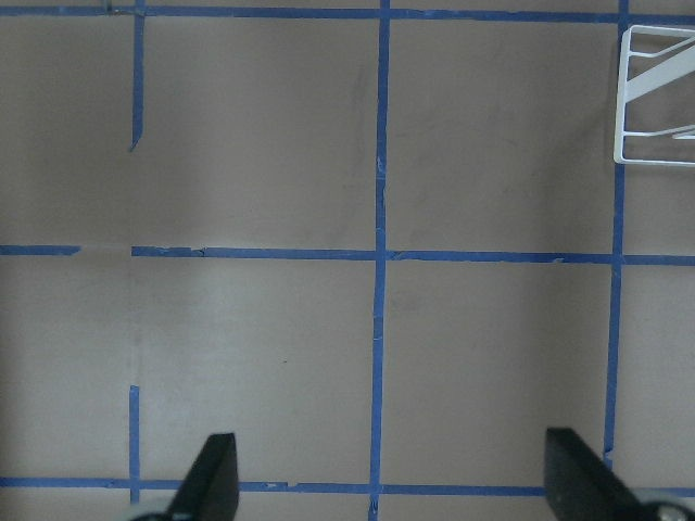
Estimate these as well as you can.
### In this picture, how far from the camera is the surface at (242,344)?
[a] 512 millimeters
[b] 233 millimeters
[a]

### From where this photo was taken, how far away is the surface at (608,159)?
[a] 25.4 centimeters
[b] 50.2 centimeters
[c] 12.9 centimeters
[b]

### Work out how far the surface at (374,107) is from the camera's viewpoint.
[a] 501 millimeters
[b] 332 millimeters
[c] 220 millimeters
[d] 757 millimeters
[a]

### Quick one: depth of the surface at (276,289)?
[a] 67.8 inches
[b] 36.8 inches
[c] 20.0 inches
[c]

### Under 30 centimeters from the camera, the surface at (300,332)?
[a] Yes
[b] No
[b]

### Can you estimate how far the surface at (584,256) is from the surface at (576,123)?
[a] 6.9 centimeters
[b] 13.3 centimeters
[b]

